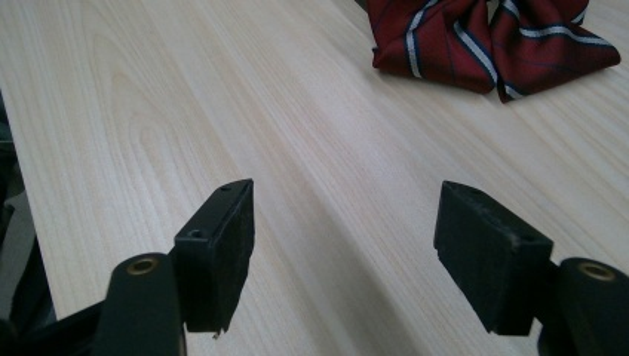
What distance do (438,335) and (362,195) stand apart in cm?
7.1

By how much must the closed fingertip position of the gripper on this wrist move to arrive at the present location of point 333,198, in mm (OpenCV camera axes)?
(1, 4, 52)

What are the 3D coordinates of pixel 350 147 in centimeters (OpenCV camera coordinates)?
(2.0, -1.6, 17.5)

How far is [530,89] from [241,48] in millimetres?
171

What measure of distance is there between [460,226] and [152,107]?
0.602 ft

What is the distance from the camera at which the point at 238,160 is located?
0.18 meters

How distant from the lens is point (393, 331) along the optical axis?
0.14 meters

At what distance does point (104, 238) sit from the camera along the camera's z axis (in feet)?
0.54

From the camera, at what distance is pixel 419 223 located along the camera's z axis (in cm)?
15.7

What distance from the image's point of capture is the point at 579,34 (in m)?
0.17

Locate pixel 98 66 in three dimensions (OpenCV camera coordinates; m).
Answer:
(-0.142, -0.074, 0.211)

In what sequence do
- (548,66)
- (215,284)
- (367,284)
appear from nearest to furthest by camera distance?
(215,284)
(367,284)
(548,66)

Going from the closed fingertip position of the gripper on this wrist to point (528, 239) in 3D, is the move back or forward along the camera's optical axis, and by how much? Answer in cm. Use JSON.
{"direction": "back", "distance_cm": 4.5}

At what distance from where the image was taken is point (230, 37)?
0.21 metres

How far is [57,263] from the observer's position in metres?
0.16

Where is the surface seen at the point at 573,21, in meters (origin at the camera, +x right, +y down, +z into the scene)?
(0.149, -0.090, 0.185)

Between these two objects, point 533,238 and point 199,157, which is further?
point 199,157

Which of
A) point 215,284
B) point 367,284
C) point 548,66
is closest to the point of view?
point 215,284

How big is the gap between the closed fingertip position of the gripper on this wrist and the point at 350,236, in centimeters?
5.0

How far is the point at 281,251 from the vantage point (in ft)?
0.51

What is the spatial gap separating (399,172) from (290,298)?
3.26 inches

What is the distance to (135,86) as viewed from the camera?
202 mm

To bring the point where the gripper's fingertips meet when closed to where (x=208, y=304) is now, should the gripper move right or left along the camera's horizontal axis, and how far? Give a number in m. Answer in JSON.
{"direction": "left", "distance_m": 0.031}

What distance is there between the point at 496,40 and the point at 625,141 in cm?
8.4

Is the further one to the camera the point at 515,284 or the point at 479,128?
the point at 479,128

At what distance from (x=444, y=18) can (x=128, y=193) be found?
7.56 inches

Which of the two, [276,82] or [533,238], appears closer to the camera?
[533,238]
